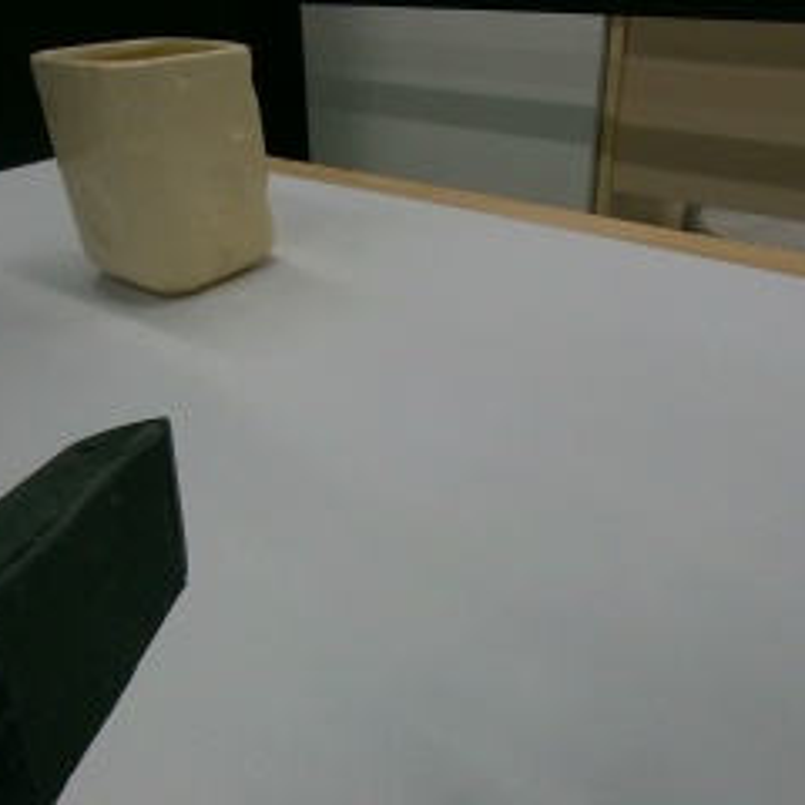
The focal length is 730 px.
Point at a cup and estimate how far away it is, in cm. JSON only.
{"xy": [159, 162], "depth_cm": 32.6}
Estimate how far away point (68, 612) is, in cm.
7.0
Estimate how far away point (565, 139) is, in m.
1.50
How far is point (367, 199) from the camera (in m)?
0.50
